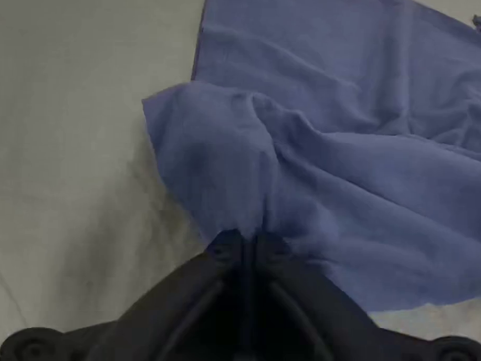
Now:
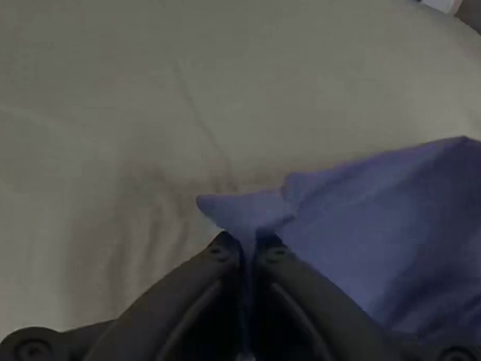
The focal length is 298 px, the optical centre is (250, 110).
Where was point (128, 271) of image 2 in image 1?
[121, 200]
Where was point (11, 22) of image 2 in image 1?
out of view
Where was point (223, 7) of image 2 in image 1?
out of view
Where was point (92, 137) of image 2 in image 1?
[131, 16]
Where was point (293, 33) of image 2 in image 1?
out of view
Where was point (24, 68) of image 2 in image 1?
out of view
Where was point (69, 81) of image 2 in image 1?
out of view
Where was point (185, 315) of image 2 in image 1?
on the gripper
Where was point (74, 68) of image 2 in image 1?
out of view
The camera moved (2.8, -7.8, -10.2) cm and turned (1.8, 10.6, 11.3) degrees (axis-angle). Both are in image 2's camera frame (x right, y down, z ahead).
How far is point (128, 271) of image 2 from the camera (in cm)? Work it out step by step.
In image 1: (121, 200)
Lens distortion: too large to triangulate
Estimated depth: about 22.5 cm
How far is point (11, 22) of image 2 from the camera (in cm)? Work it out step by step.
In image 1: out of view, so can't triangulate
Estimated depth: about 43.0 cm
